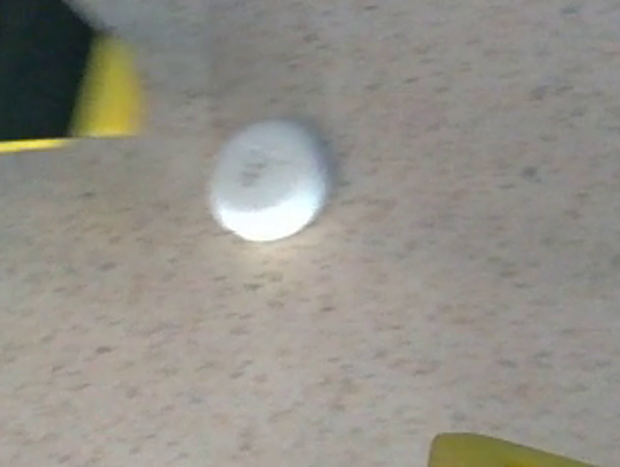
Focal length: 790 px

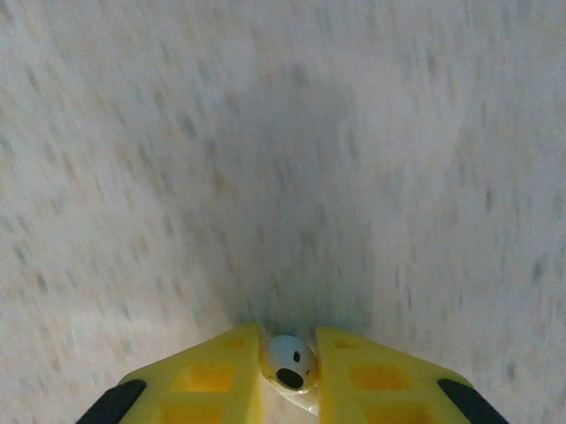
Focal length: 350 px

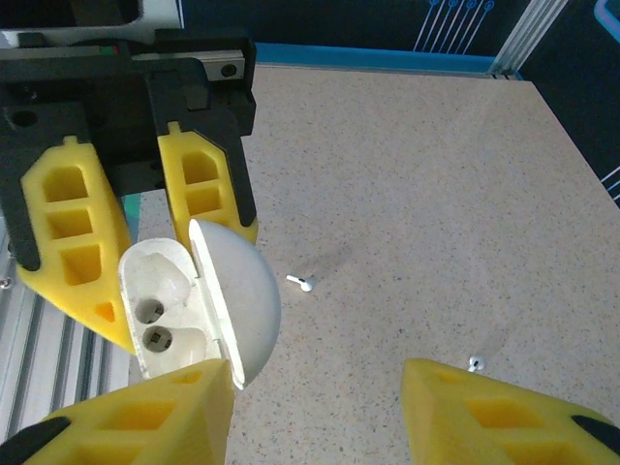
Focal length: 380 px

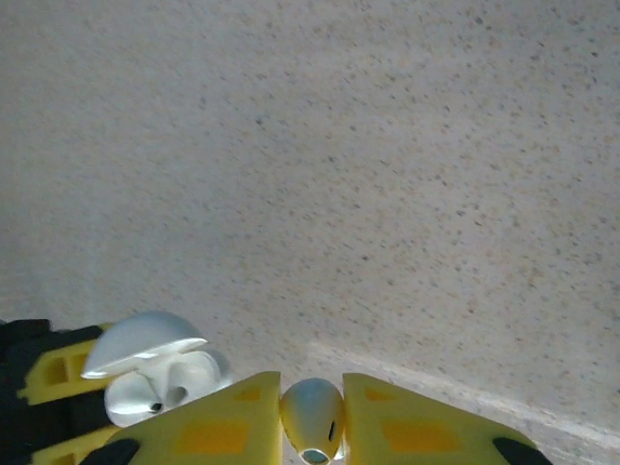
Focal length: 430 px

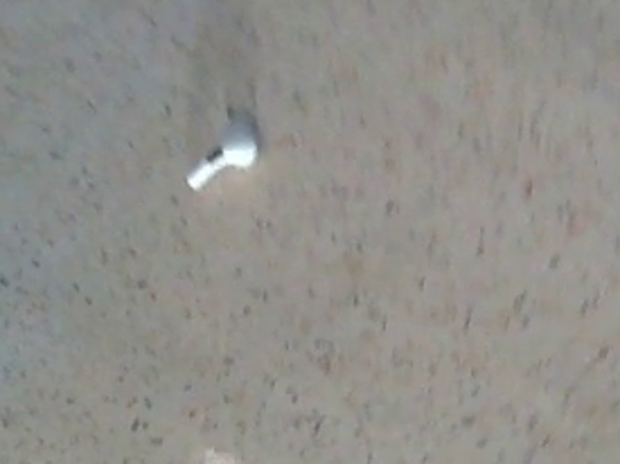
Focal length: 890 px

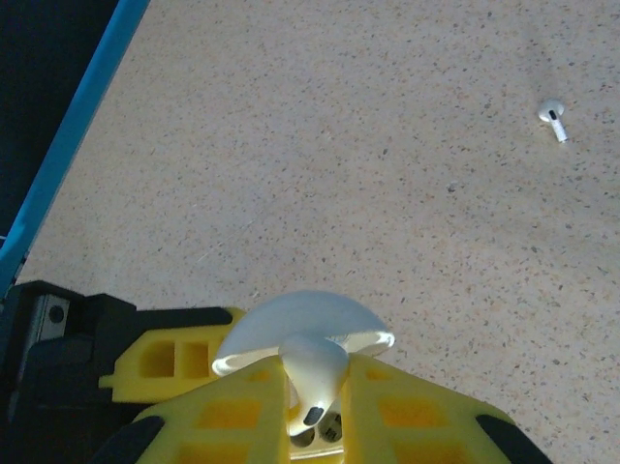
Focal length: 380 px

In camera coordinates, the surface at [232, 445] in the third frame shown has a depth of 335 mm.
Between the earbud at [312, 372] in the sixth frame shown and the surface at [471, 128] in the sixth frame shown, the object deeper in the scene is the surface at [471, 128] in the sixth frame shown.
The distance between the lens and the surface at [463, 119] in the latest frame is 301 mm.
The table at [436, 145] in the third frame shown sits 593 mm from the camera.
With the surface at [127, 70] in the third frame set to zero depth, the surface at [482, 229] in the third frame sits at 401 mm.
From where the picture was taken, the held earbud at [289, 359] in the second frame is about 82 mm away.
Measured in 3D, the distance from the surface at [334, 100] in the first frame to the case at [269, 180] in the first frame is 52 mm.
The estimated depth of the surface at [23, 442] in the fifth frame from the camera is 358 mm.
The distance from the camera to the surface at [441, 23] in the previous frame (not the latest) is 305 mm.
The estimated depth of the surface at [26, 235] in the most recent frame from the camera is 515 mm.
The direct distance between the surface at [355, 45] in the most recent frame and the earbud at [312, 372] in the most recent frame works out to 348 mm.
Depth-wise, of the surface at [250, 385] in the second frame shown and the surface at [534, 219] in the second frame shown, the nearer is the surface at [250, 385] in the second frame shown.
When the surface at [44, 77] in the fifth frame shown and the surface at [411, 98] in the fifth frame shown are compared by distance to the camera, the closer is the surface at [411, 98] in the fifth frame shown.
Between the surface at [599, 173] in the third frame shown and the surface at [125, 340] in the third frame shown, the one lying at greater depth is the surface at [599, 173] in the third frame shown.
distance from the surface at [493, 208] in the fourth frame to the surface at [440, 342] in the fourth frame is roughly 91 mm
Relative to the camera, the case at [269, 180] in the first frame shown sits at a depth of 305 mm.
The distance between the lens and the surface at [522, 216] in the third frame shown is 545 mm.
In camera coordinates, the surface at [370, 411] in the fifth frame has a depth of 301 mm.
